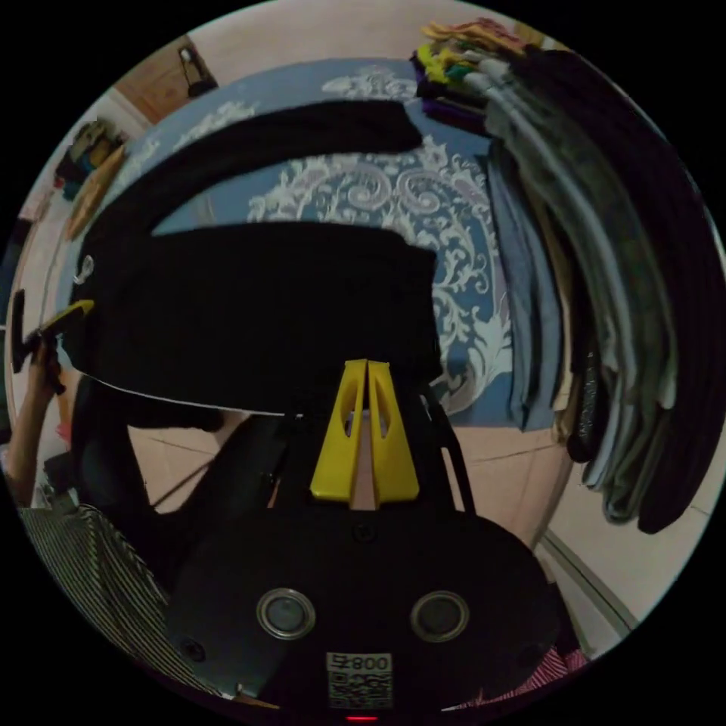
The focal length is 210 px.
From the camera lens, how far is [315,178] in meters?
0.224

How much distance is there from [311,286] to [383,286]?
0.261ft

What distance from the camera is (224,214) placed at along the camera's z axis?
0.229 metres

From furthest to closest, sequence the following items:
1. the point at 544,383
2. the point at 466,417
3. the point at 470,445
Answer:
1. the point at 470,445
2. the point at 466,417
3. the point at 544,383

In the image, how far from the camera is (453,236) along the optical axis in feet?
0.735

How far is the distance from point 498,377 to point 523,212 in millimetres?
203

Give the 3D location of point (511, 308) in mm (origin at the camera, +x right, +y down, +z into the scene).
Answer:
(182, -74, 216)

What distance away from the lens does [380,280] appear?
0.734ft

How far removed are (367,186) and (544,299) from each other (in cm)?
25.4

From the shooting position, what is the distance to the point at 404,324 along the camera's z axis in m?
0.226

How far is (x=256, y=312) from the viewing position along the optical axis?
0.223m

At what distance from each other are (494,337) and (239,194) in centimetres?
41.5

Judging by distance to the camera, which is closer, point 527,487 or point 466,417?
point 466,417

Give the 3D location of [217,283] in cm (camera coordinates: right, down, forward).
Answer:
(-18.3, -10.9, 22.2)

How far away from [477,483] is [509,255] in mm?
1024

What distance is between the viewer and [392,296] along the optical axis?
22.5cm

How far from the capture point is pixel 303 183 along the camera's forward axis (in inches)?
8.83

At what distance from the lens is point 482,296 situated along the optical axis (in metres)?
0.226

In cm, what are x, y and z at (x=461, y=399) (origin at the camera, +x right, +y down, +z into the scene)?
(11.6, 3.5, 23.1)

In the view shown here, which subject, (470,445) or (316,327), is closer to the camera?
(316,327)

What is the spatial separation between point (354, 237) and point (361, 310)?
0.090 metres

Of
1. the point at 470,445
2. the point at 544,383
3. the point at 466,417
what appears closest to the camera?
the point at 544,383
